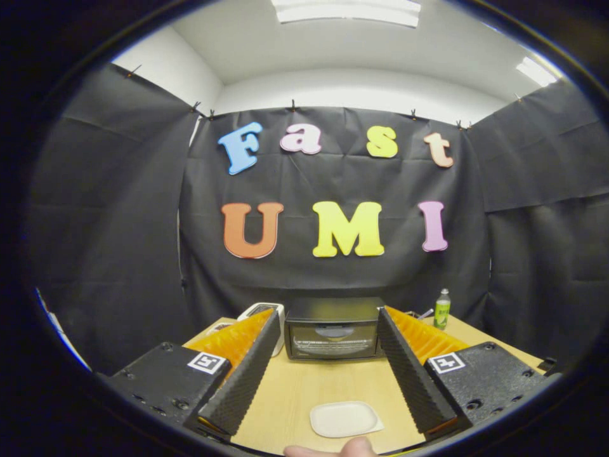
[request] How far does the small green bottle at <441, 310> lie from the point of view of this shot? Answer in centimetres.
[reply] Approximately 61.5 centimetres.
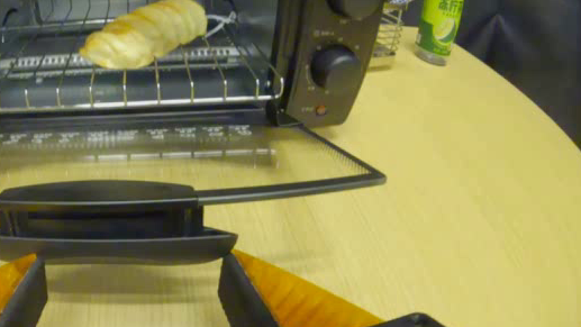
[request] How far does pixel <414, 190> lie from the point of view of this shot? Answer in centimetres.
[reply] Approximately 29.4 centimetres.
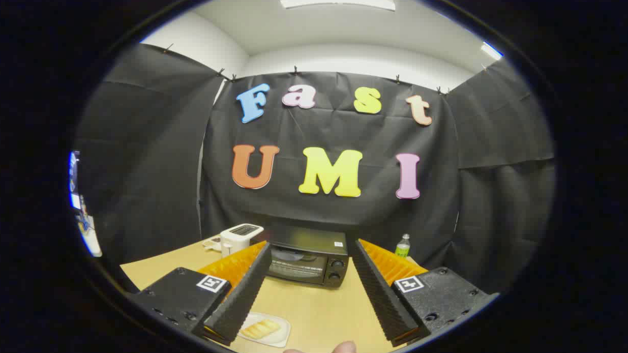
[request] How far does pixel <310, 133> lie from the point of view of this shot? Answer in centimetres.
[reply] Approximately 99.0 centimetres.
